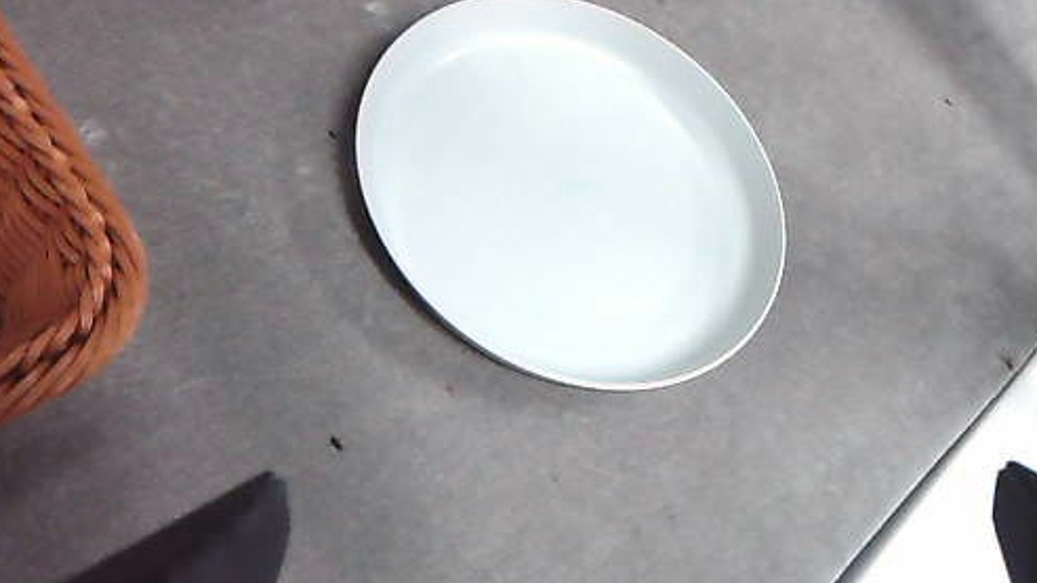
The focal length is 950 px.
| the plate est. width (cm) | 19 |
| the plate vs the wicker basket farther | plate |
